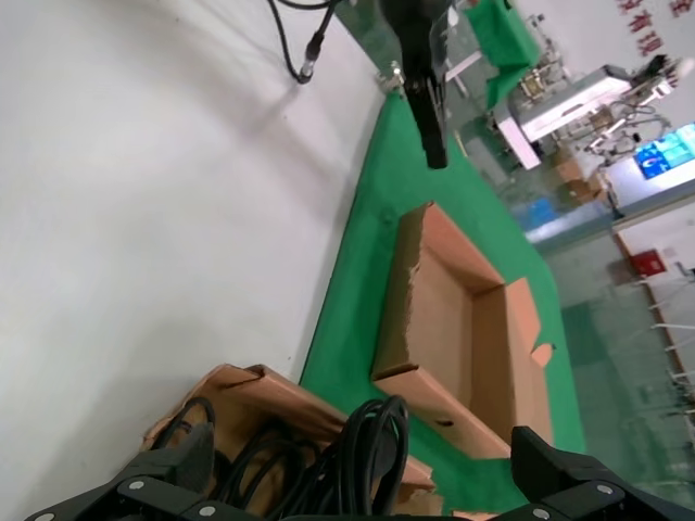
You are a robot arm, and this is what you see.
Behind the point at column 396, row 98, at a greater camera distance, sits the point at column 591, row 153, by 423.9 cm.
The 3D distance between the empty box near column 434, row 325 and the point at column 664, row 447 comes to 428.6 cm.
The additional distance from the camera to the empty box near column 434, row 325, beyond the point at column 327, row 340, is 16.3 cm.
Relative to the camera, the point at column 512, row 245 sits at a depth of 92.7 cm.
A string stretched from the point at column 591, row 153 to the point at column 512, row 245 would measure 494.2 cm.
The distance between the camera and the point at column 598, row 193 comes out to 523.1 cm.
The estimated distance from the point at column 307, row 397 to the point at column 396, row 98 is 62.3 cm.
